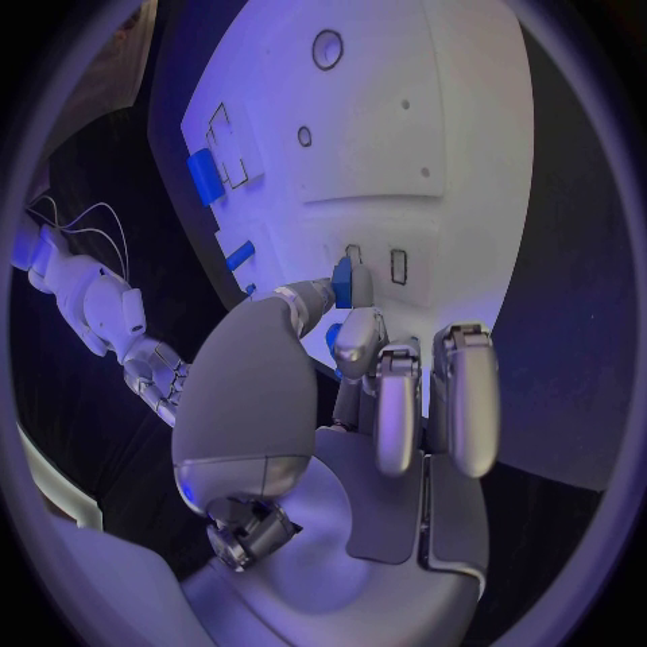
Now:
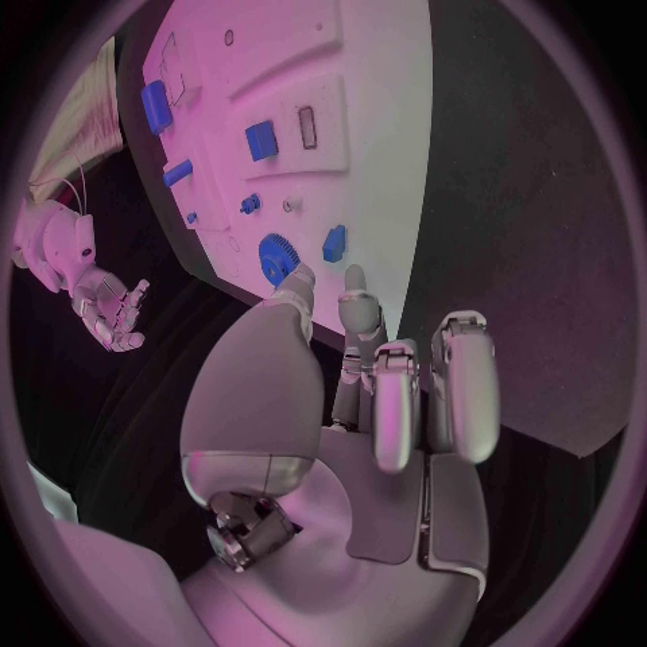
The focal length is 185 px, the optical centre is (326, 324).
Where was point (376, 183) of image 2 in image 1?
[453, 320]
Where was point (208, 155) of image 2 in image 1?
[273, 243]
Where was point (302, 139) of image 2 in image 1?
[391, 274]
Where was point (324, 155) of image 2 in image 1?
[411, 292]
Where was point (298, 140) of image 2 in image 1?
[387, 273]
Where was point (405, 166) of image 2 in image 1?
[480, 314]
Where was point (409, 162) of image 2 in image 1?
[484, 311]
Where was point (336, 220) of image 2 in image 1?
[410, 335]
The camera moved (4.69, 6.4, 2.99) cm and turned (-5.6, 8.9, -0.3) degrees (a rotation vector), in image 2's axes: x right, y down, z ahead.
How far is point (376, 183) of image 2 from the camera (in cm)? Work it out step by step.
Same point in image 1: (453, 320)
Lens distortion: too large to triangulate
Depth: about 11.3 cm
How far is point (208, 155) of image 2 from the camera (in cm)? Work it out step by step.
Same point in image 1: (273, 243)
Lens distortion: too large to triangulate
Depth: about 15.7 cm
